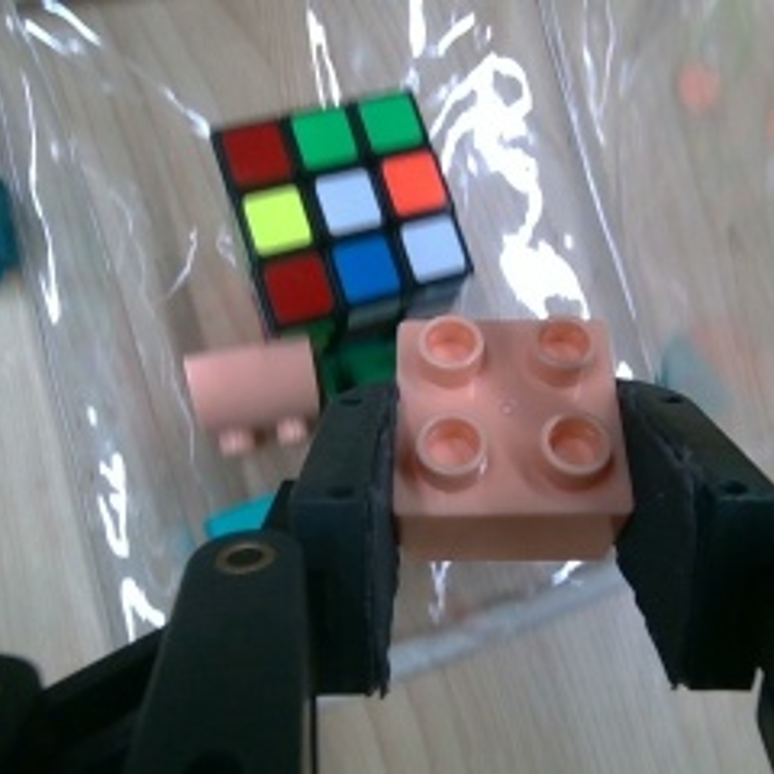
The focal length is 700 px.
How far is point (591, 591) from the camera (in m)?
0.24
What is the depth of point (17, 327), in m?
0.21
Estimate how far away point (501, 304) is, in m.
0.25
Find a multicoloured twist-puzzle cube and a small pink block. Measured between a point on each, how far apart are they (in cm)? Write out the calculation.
Multicoloured twist-puzzle cube: at (340, 201), depth ≈ 18.0 cm
Small pink block: at (249, 388), depth ≈ 18.1 cm
Gap in the image plane ≈ 5.3 cm
Depth gap = 18.1 - 18.0 = 0.1 cm
Total distance = √(gap in the image plane² + depth gap²) = √(5.3² + 0.1²) = 5.3 cm
